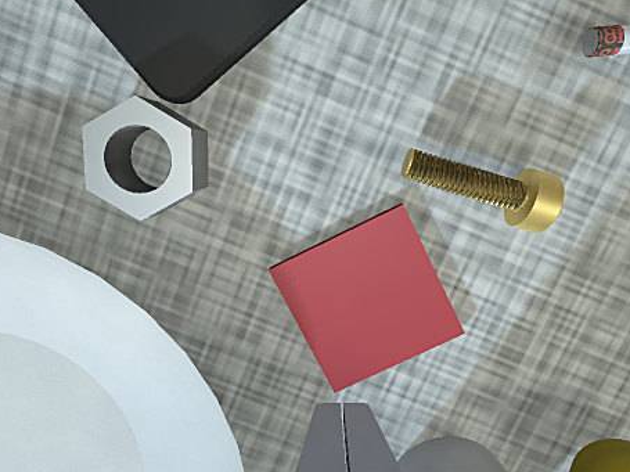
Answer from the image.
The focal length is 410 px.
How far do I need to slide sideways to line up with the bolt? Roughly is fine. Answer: Right 68 millimeters
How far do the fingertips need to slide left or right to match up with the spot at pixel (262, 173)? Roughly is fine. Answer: Left 30 millimeters
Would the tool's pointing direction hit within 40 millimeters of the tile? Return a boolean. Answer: True
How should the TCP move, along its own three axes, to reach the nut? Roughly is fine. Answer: Left 83 millimeters, up 74 millimeters, forward 44 millimeters
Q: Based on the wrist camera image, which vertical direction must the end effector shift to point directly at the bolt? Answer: Up
